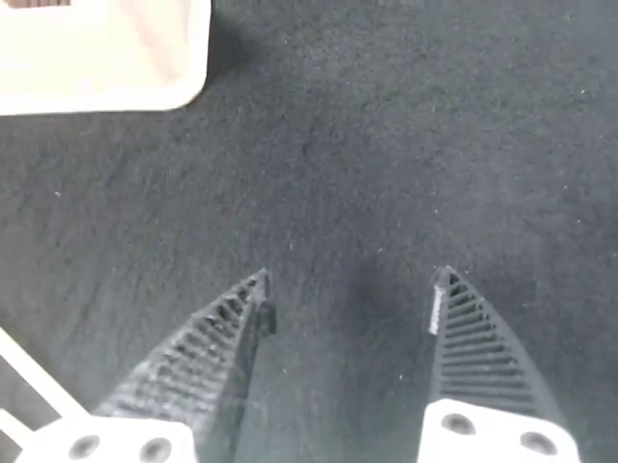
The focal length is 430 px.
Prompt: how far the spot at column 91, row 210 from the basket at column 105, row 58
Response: ~2.3 inches

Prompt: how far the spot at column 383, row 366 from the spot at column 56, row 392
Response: ~4.6 inches

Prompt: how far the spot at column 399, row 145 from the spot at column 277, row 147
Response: ~2.0 inches

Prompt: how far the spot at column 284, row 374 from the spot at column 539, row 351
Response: ~3.6 inches

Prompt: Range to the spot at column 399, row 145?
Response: ~7.0 inches

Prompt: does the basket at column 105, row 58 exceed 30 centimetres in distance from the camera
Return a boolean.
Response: false

